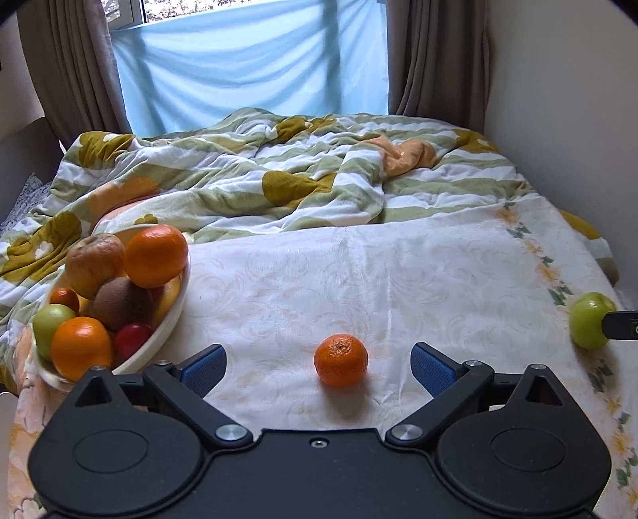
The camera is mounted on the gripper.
How far away does the white cloth @ [399, 280] sit from the point where this was shot?
(A) 6.0 inches
(B) 9.9 inches
(C) 3.6 inches
(D) 16.5 inches
(B) 9.9 inches

Distance between the rumpled striped blanket @ [279, 180] and the cream bowl @ [160, 335] please
(A) 20.6 inches
(B) 43.9 inches
(A) 20.6 inches

Work out how far the spot at pixel [343, 155] is from the white cloth @ [399, 280].
(A) 9.3 inches
(B) 24.8 inches
(C) 15.2 inches
(D) 40.4 inches
(B) 24.8 inches

Which sits closer to the camera, the rumpled striped blanket @ [279, 180] or the small orange mandarin @ [340, 359], in this frame?
(A) the small orange mandarin
(B) the rumpled striped blanket
(A) the small orange mandarin

